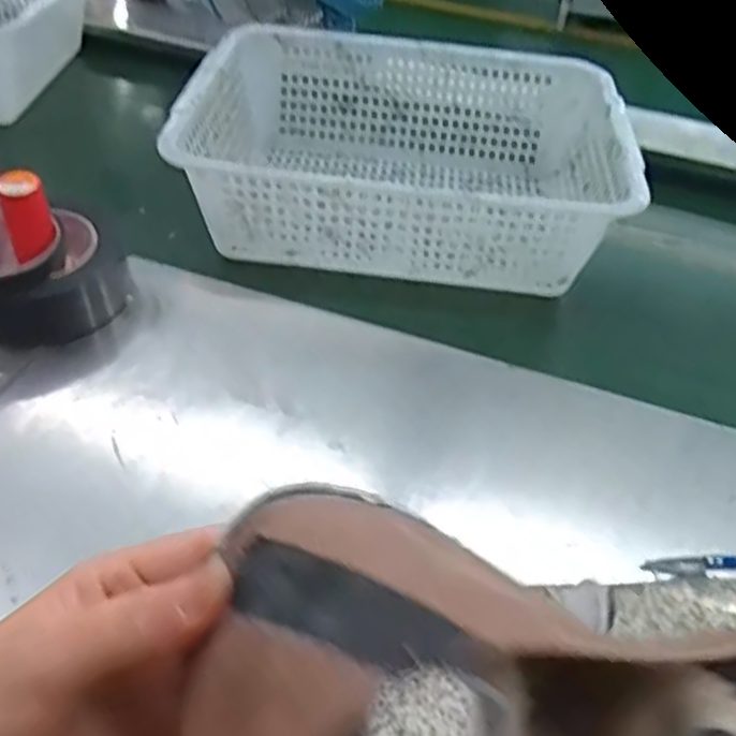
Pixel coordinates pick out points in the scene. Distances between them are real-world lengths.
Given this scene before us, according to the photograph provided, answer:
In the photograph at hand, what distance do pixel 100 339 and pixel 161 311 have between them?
4.9cm

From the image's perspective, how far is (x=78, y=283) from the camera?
1.850ft

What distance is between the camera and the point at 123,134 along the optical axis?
1063 mm

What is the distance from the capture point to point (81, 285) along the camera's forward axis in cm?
56.6

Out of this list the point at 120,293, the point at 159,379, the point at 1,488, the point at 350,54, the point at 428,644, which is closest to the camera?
the point at 428,644

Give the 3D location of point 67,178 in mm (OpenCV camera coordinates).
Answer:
(-382, -241, 987)

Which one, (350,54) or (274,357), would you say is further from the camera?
(350,54)

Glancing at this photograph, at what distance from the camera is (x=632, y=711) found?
0.195 meters

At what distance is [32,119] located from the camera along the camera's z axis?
912 millimetres

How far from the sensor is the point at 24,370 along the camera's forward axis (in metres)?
0.554

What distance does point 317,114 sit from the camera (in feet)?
2.804

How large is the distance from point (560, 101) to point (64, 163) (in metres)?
0.603

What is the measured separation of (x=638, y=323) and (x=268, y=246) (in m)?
0.351

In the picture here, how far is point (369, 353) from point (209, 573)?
1.284 ft

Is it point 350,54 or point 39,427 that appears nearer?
point 39,427

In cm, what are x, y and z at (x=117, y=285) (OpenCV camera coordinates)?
(-19.2, -6.3, 59.7)

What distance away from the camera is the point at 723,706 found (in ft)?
0.611

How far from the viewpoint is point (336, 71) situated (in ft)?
2.730

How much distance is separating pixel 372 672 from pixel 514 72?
77.6 centimetres

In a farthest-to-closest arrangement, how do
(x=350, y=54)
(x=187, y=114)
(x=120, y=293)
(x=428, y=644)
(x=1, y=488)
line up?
(x=350, y=54), (x=187, y=114), (x=120, y=293), (x=1, y=488), (x=428, y=644)

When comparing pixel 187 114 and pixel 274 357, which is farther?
pixel 187 114

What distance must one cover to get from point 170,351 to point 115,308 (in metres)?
0.068

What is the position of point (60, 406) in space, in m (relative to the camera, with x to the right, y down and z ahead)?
(-0.209, 0.026, 0.528)
